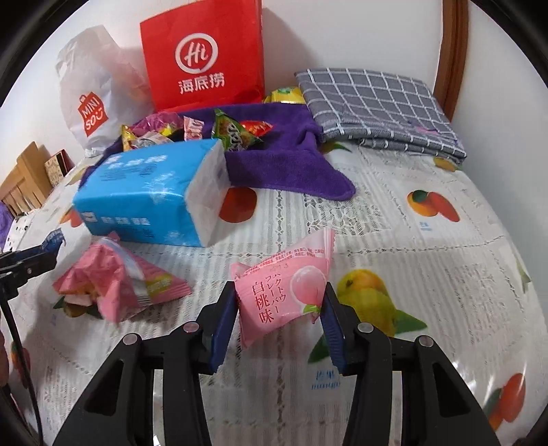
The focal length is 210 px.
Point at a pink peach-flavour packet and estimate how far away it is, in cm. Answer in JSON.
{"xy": [278, 290], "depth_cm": 9.4}
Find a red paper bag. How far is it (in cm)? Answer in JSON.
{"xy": [206, 76], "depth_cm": 28.9}
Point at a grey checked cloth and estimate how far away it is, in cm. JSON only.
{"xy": [393, 112], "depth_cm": 31.4}
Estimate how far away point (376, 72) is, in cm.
33.0
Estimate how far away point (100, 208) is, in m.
0.139
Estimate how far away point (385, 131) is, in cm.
26.1
